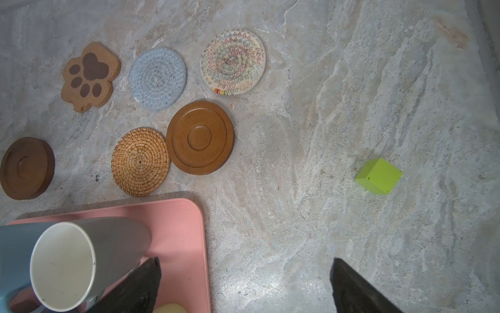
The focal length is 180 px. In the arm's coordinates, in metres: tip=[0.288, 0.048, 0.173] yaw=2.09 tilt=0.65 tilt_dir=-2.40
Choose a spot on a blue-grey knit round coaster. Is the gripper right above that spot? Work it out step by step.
Blue-grey knit round coaster: pixel (157, 76)
Where the gripper would land: (262, 223)
Gap right in the image ≈ -0.179 m
Gap up in the image ≈ 0.227 m
Image right, in the arm's axes = (cos(yaw), sin(yaw)) = (cos(2.09), sin(2.09)) = (-0.496, 0.868)
Image up, in the arm's axes = (-sin(yaw), cos(yaw)) = (-0.868, -0.496)
Move = gap right · image right + gap up · image up = -0.179 · (-0.496, 0.868) + 0.227 · (-0.868, -0.496) = (-0.108, -0.268) m
New position = tip + move = (0.288, 0.048) + (-0.108, -0.268) = (0.180, -0.220) m
Length of the move = √((-0.108)² + (-0.268)²) = 0.289 m
Lined up (within 0.02 m)? 0.289 ≥ 0.02, so no
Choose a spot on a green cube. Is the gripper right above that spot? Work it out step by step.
Green cube: pixel (379, 175)
Where the gripper would land: (262, 223)
Gap right in the image ≈ 0.140 m
Gap up in the image ≈ 0.058 m
Image right, in the arm's axes = (cos(yaw), sin(yaw)) = (cos(2.09), sin(2.09)) = (-0.496, 0.868)
Image up, in the arm's axes = (-sin(yaw), cos(yaw)) = (-0.868, -0.496)
Move = gap right · image right + gap up · image up = 0.140 · (-0.496, 0.868) + 0.058 · (-0.868, -0.496) = (-0.120, 0.093) m
New position = tip + move = (0.288, 0.048) + (-0.120, 0.093) = (0.168, 0.141) m
Length of the move = √((-0.120)² + 0.093²) = 0.152 m
Lined up (within 0.02 m)? 0.152 ≥ 0.02, so no
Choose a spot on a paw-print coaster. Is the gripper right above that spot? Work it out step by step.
Paw-print coaster: pixel (91, 71)
Where the gripper would land: (262, 223)
Gap right in the image ≈ -0.320 m
Gap up in the image ≈ 0.253 m
Image right, in the arm's axes = (cos(yaw), sin(yaw)) = (cos(2.09), sin(2.09)) = (-0.496, 0.868)
Image up, in the arm's axes = (-sin(yaw), cos(yaw)) = (-0.868, -0.496)
Move = gap right · image right + gap up · image up = -0.320 · (-0.496, 0.868) + 0.253 · (-0.868, -0.496) = (-0.061, -0.403) m
New position = tip + move = (0.288, 0.048) + (-0.061, -0.403) = (0.227, -0.355) m
Length of the move = √((-0.061)² + (-0.403)²) = 0.408 m
Lined up (within 0.02 m)? 0.408 ≥ 0.02, so no
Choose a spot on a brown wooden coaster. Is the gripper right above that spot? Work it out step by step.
Brown wooden coaster: pixel (200, 132)
Where the gripper would land: (262, 223)
Gap right in the image ≈ -0.095 m
Gap up in the image ≈ 0.128 m
Image right, in the arm's axes = (cos(yaw), sin(yaw)) = (cos(2.09), sin(2.09)) = (-0.496, 0.868)
Image up, in the arm's axes = (-sin(yaw), cos(yaw)) = (-0.868, -0.496)
Move = gap right · image right + gap up · image up = -0.095 · (-0.496, 0.868) + 0.128 · (-0.868, -0.496) = (-0.064, -0.146) m
New position = tip + move = (0.288, 0.048) + (-0.064, -0.146) = (0.224, -0.098) m
Length of the move = √((-0.064)² + (-0.146)²) = 0.159 m
Lined up (within 0.02 m)? 0.159 ≥ 0.02, so no
